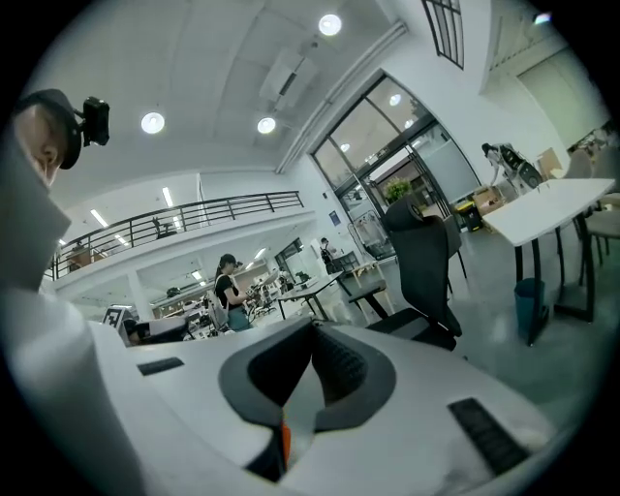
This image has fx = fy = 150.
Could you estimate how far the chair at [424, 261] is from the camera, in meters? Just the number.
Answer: 0.63
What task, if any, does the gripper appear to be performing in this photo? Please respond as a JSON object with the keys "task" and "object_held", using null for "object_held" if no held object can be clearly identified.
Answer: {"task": "unclear; no specific manipulation is evident", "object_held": null}
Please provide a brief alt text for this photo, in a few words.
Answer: Fisheye view of a bright indoor workspace
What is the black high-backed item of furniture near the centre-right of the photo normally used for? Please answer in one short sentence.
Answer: It is normally used for sitting, typically at a desk.
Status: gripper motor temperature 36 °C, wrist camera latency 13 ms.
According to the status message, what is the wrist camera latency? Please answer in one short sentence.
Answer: The wrist camera latency is 13 ms.
